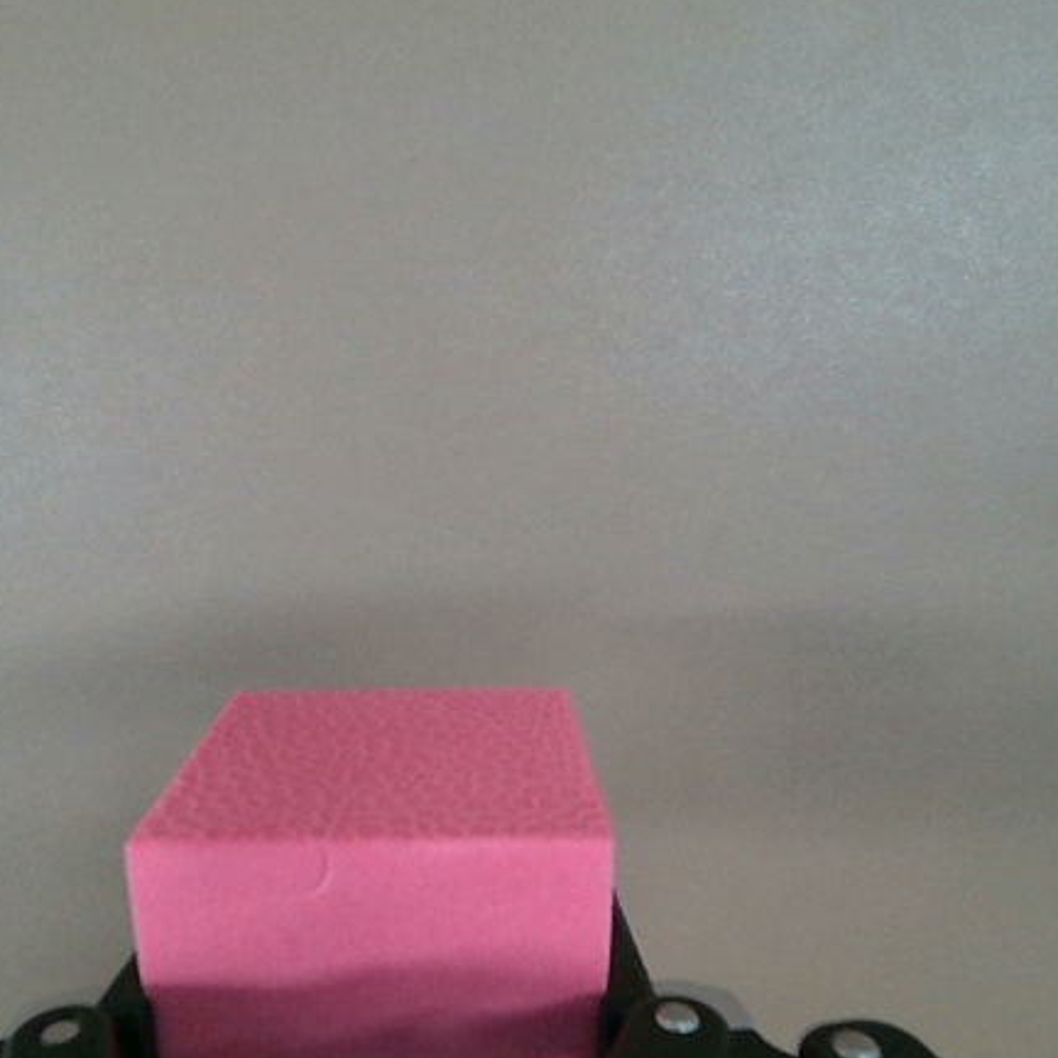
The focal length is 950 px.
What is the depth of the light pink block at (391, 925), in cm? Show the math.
Real size ≈ 6.1 cm
Edges: (135, 925), (608, 925)
Apparent size = 608 − 135 = 473 px
Depth = focal length × real size / apparent size = 950 × 6.1 / 473 = 12.3 cm
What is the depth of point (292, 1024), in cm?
12.2
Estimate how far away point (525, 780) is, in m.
0.135
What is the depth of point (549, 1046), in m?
0.122
